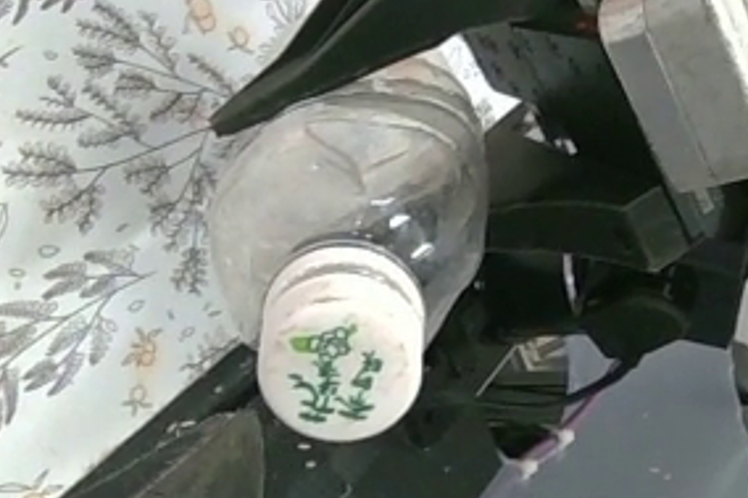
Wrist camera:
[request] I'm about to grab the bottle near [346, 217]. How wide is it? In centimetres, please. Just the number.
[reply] 6.2
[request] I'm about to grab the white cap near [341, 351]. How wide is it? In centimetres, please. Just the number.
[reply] 2.8
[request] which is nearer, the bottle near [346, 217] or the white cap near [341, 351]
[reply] white cap
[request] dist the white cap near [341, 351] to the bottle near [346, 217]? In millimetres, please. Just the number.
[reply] 39
